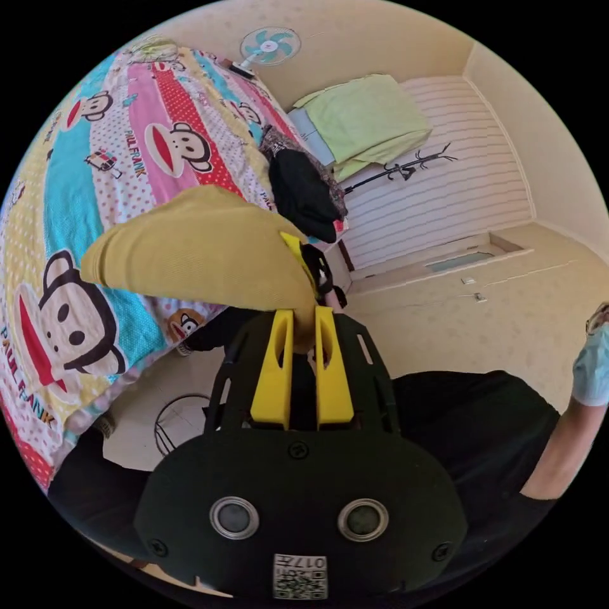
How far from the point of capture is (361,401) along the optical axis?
6.6cm

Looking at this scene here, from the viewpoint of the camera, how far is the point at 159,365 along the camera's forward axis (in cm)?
62.9

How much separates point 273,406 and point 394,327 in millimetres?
1193

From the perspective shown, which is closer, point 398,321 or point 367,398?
point 367,398

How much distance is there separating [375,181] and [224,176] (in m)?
2.194

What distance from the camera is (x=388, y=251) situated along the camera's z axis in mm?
2355

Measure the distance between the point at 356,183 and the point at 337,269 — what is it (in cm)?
116.4

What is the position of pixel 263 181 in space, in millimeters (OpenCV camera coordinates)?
(-142, -413, 482)

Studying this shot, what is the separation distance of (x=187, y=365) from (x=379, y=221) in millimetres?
2549

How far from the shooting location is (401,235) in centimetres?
213.3

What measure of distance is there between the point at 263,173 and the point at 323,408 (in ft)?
2.195

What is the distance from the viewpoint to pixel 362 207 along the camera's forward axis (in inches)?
82.56

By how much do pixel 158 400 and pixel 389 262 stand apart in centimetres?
283.7

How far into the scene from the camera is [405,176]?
148.8 cm

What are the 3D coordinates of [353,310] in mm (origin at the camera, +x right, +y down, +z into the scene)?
(409, 2, 1571)

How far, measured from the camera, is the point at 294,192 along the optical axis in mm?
486

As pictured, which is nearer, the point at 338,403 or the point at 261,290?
the point at 338,403

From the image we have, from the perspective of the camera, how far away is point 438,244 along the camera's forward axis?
1.986 m

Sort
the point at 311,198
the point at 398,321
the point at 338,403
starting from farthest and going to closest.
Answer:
the point at 398,321, the point at 311,198, the point at 338,403

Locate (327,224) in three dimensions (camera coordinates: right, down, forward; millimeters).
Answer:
(74, -317, 619)

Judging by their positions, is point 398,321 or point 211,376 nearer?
point 211,376

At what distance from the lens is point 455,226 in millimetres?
1732

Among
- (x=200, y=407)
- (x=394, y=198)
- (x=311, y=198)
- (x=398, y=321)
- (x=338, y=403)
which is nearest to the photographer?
(x=338, y=403)
